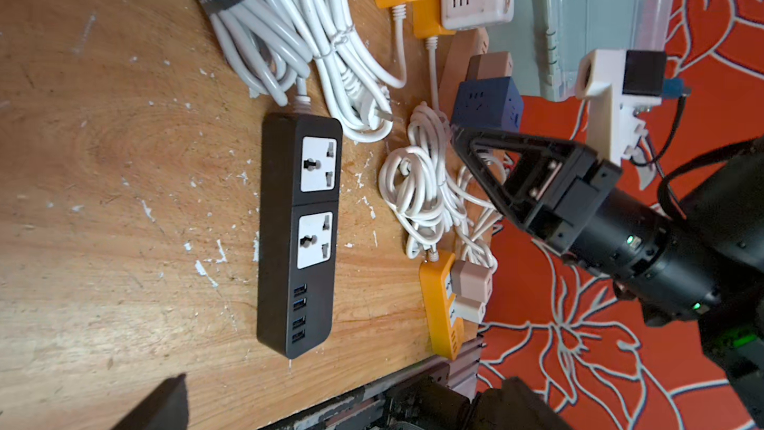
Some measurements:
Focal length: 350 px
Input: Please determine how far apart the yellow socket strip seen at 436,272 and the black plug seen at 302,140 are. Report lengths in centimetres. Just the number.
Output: 28.5
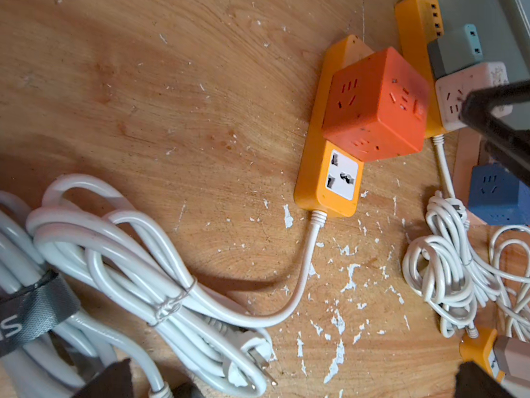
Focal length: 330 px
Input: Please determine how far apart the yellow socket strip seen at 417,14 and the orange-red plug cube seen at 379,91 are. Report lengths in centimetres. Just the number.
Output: 20.3
